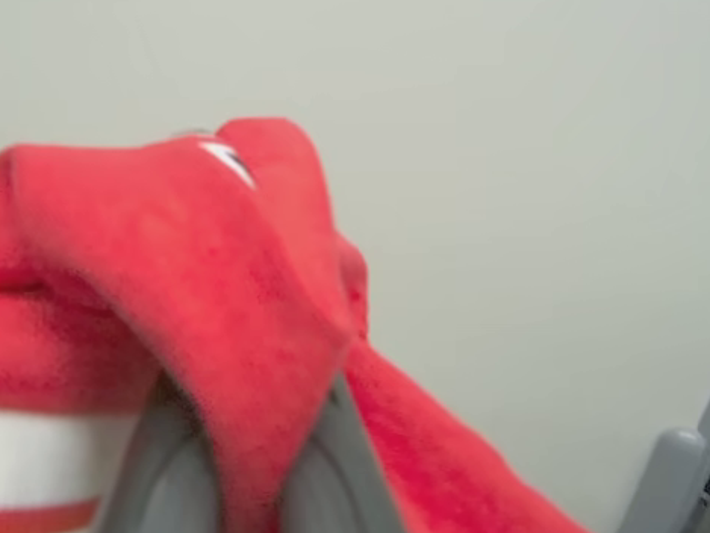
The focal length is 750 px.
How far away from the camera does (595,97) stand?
23.98 inches

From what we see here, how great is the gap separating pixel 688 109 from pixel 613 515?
0.396 m

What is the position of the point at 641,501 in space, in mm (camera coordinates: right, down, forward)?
(268, 224, 744)

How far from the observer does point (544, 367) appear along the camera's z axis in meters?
0.709

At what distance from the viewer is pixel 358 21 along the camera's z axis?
615 millimetres

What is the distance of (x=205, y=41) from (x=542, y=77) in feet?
0.940

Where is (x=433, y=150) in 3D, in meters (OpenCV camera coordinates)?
(0.065, -0.099, 0.647)

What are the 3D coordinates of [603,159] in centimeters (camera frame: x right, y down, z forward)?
(19.7, -8.6, 62.7)

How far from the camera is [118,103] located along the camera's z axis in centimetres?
67.9

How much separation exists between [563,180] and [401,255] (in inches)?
5.97

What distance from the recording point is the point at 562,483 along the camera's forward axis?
2.469 feet

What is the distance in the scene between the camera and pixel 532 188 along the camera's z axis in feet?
2.117

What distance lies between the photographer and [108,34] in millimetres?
654

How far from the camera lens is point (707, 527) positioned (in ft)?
2.416

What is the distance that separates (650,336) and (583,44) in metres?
0.259

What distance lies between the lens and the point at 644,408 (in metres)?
0.707

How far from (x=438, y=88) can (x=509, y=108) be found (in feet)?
0.195
